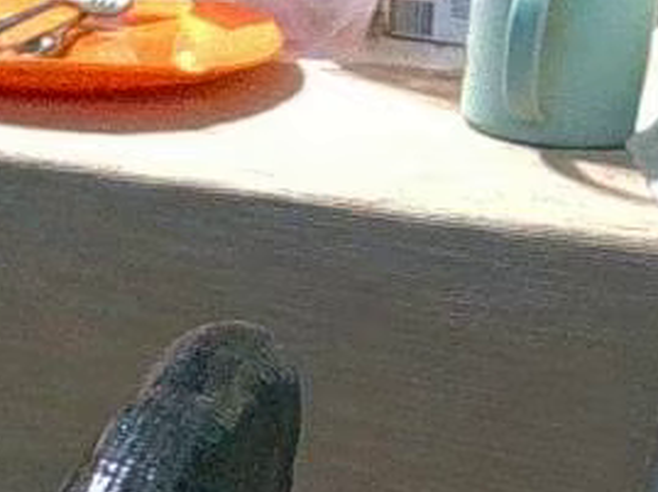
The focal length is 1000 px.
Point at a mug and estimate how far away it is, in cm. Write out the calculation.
Pixel: (563, 11)
Edge pixels: (470, 32), (645, 46)
Size in pixels = √((645 - 470)² + (46 - 32)²) = 176 px
Physical size ≈ 7.2 cm
Depth = focal length · physical size / size in pixels = 1000 · 7.2 / 176 = 40.9 cm
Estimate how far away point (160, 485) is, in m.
0.067
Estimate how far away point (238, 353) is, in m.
0.088
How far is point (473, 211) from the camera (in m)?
0.319
